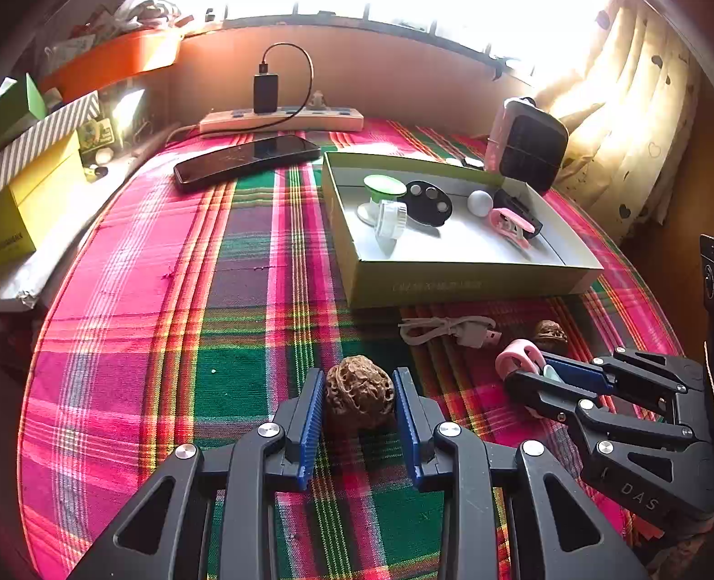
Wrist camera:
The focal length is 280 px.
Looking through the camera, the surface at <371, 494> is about 94 mm away.
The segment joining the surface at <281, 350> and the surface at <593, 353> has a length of 233 mm.
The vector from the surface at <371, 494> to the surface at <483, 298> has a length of 136 mm.
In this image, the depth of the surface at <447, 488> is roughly 60 mm.
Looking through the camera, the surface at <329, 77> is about 437 mm away.
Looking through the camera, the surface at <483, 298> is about 172 mm away.
